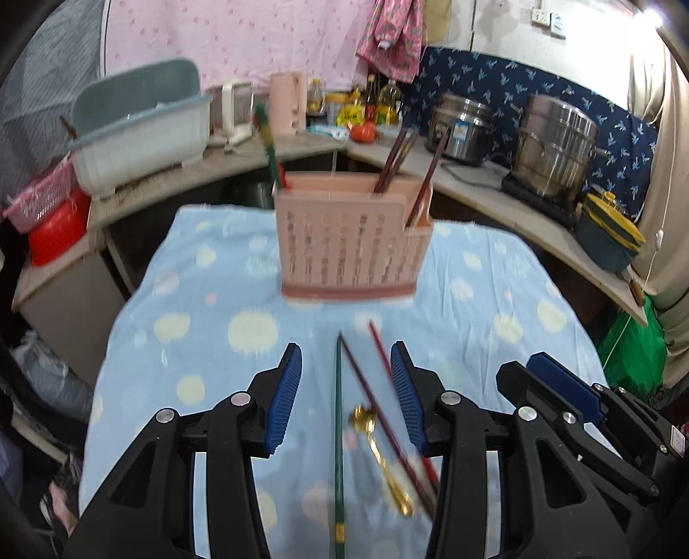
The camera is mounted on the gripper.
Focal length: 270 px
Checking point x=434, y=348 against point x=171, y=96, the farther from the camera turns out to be point x=171, y=96.
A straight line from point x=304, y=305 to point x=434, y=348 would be 17cm long.
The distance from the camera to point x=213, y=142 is 69cm.
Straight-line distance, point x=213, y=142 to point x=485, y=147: 99cm.
